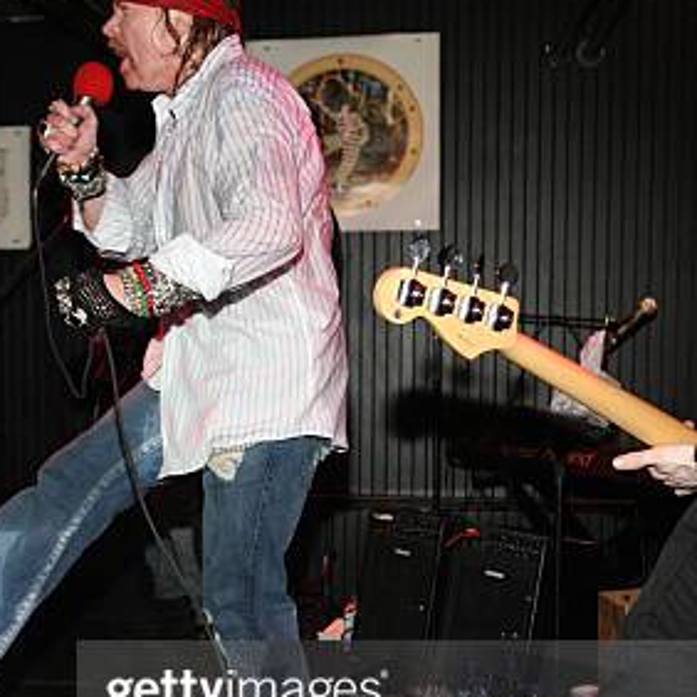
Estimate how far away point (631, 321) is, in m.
5.062
